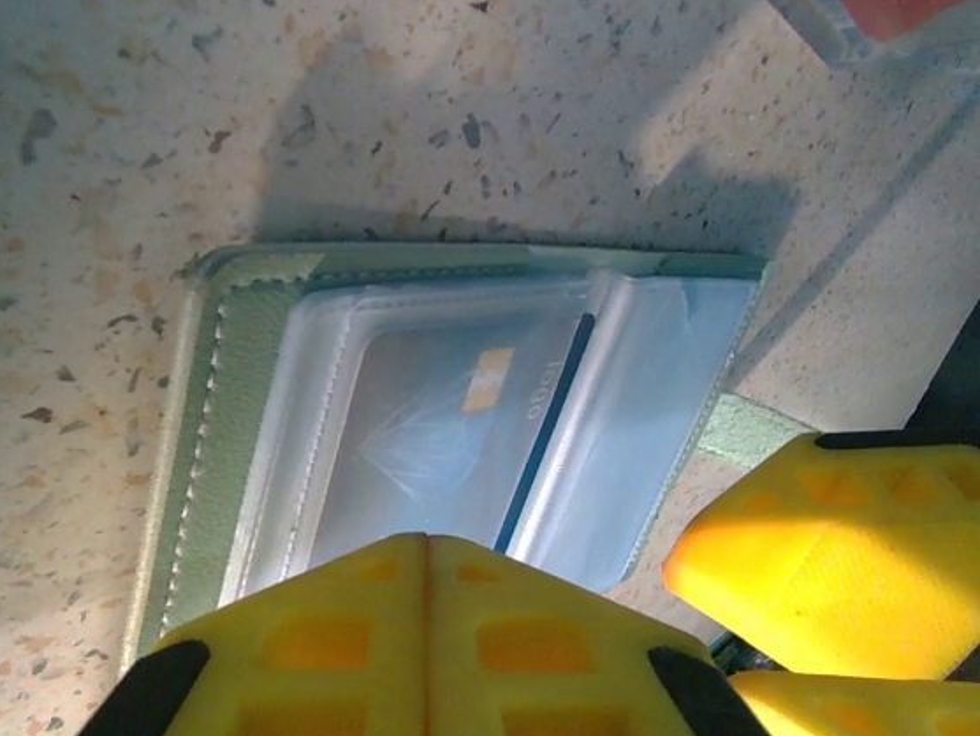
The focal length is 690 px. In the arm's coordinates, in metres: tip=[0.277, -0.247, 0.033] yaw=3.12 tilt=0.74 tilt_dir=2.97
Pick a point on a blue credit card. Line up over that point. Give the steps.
Blue credit card: pixel (444, 428)
Where the gripper would land: (367, 517)
Error right in the image ≈ 0.016 m
Error up in the image ≈ 0.008 m
Image right, in the arm's axes = (cos(yaw), sin(yaw)) = (cos(3.12), sin(3.12)) = (-1.000, 0.022)
Image up, in the arm's axes = (-sin(yaw), cos(yaw)) = (-0.022, -1.000)
Move = error right * image right + error up * image up = 0.016 * (-1.000, 0.022) + 0.008 * (-0.022, -1.000) = (-0.016, -0.008) m
Goal = tip + move = (0.277, -0.247) + (-0.016, -0.008) = (0.261, -0.255) m
Length of the move = sqrt((-0.016)^2 + (-0.008)^2) = 0.018 m
Lined up already (within 0.02 m)? 0.018 < 0.02, so yes
